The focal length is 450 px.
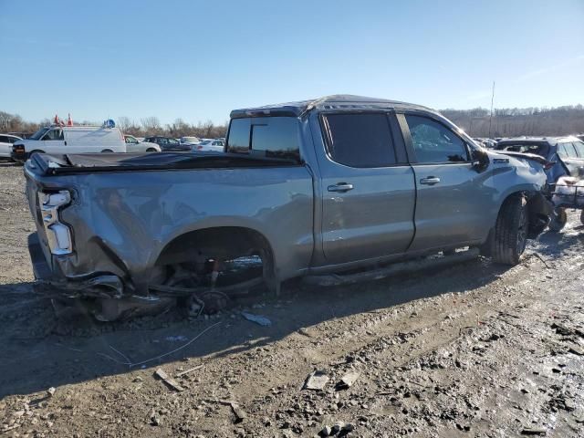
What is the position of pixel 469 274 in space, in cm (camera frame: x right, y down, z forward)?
(213, 66, 534)

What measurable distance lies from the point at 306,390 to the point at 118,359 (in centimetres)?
138

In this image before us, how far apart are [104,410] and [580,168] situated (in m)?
10.9

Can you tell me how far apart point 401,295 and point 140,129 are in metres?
74.2

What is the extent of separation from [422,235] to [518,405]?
7.30 feet

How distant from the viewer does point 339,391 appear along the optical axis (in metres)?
2.83

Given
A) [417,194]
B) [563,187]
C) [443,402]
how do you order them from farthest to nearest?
[563,187] > [417,194] > [443,402]

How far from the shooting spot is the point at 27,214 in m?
8.81

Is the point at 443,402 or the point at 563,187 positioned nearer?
the point at 443,402

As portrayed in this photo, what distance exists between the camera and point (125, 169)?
331 cm

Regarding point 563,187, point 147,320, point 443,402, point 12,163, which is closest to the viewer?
point 443,402

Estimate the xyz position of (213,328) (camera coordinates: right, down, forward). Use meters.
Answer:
(-0.65, 0.92, 3.71)

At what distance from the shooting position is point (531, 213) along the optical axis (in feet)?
19.6

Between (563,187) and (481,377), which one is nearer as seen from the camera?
(481,377)

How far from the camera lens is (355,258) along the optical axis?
4.40 meters

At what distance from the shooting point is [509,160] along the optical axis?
5.38 meters

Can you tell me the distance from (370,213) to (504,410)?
6.80 feet

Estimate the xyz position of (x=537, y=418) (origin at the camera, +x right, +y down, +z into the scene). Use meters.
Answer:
(1.42, 1.16, 2.59)

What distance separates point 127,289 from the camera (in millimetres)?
3451

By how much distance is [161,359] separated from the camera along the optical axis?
322 cm

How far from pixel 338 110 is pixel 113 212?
2312 mm

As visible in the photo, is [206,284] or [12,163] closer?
[206,284]

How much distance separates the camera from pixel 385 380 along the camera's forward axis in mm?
2963
